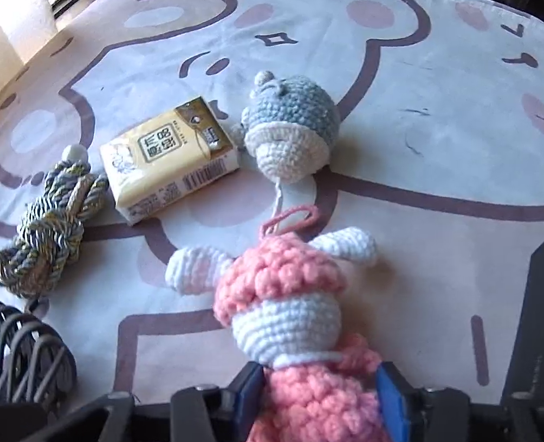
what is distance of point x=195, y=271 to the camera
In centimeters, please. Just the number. 16.2
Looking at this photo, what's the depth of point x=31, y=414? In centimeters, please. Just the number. 13.0
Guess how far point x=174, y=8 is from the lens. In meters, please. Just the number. 0.375
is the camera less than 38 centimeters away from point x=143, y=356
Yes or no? yes
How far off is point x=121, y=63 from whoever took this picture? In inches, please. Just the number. 13.1
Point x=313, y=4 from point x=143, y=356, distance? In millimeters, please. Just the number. 330
